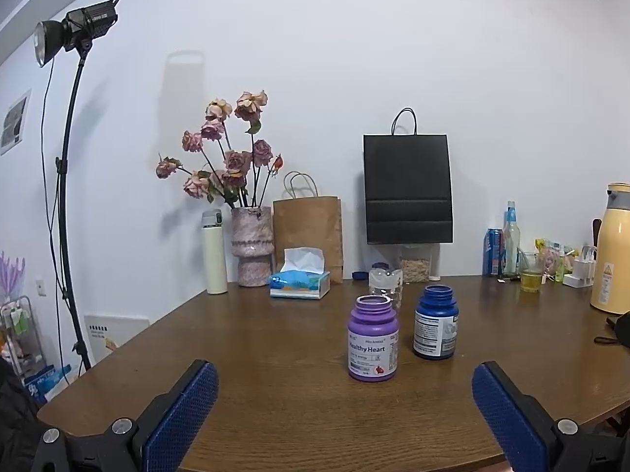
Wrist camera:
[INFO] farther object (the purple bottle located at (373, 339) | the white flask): the white flask
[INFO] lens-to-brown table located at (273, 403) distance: 31.0 cm
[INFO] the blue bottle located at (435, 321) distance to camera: 39.4 cm
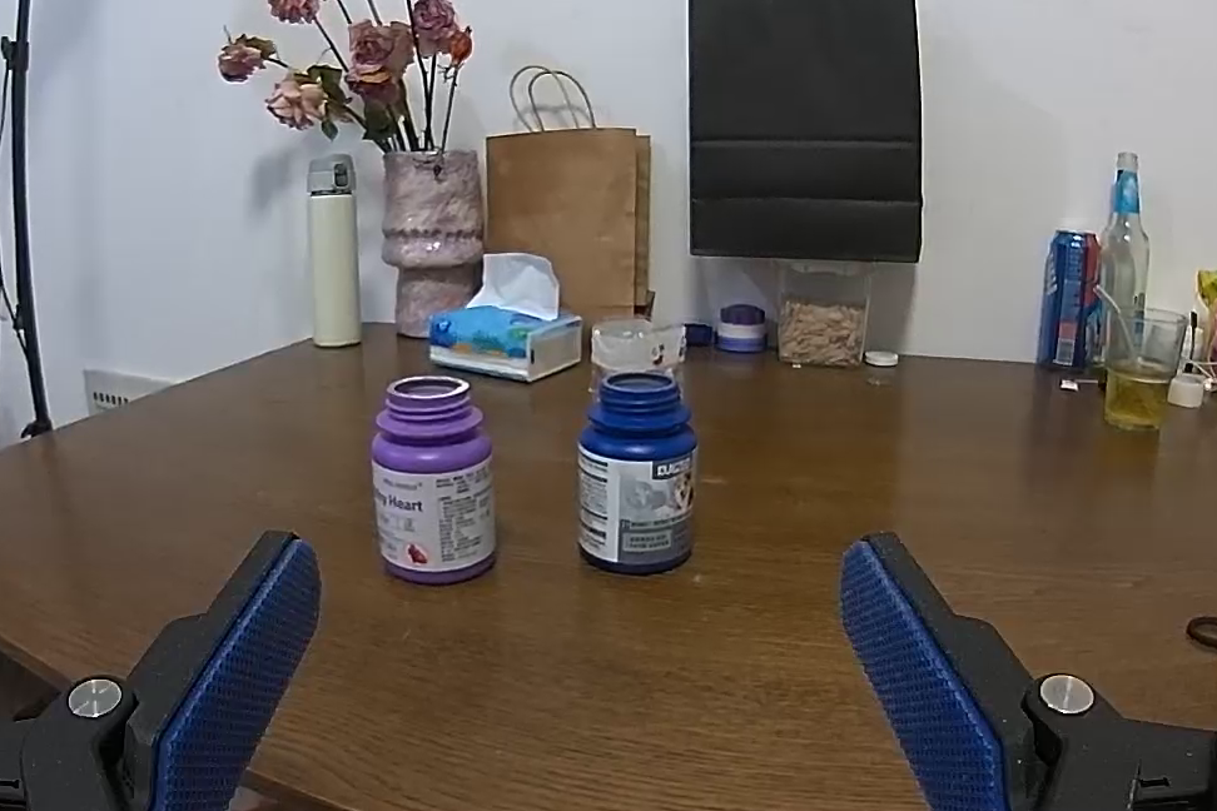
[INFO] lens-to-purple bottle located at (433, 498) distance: 36.8 cm
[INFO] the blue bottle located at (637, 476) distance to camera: 38.1 cm
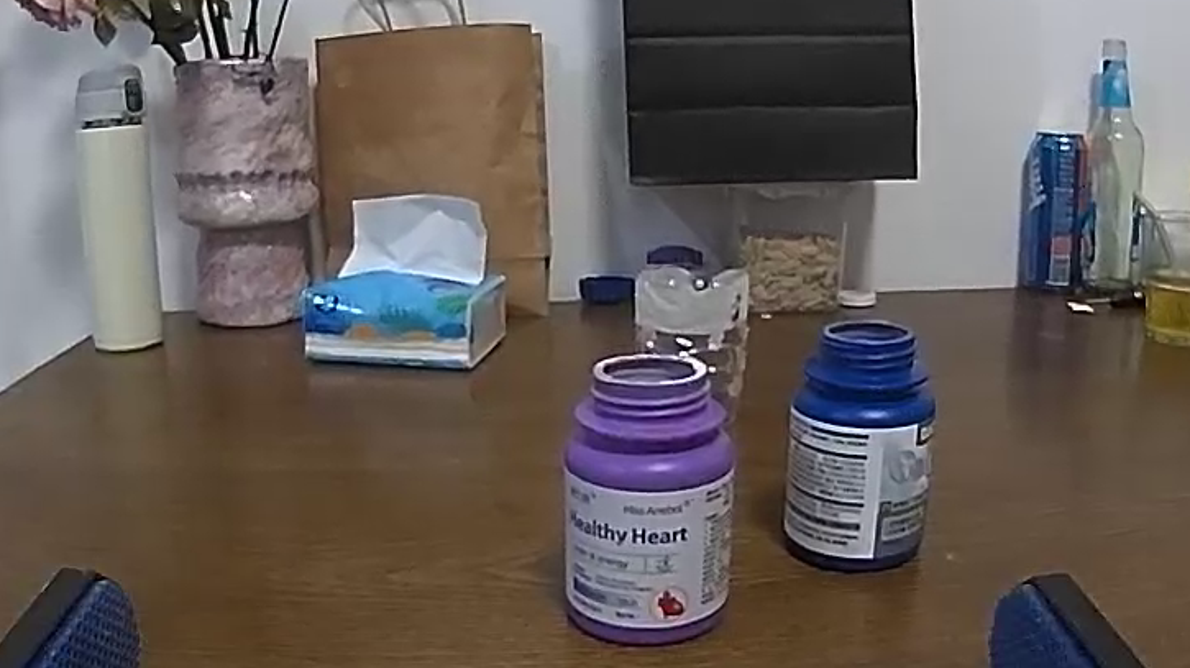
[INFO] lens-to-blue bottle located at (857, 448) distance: 39.7 cm
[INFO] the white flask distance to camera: 77.9 cm
